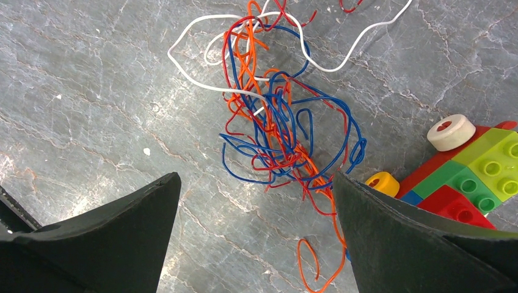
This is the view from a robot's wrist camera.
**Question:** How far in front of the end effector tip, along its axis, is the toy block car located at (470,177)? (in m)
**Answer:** About 0.005 meters.

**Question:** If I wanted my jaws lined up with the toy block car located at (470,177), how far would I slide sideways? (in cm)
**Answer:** Right 13.2 centimeters.

